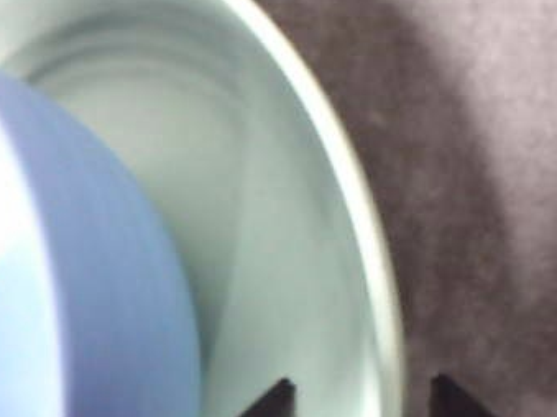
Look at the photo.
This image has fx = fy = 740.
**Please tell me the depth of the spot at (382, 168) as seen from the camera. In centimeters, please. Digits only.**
14.7

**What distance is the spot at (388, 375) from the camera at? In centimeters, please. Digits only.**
11.4

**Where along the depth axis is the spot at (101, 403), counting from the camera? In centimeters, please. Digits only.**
10.7

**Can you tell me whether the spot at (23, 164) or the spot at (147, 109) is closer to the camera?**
spot at (23, 164)

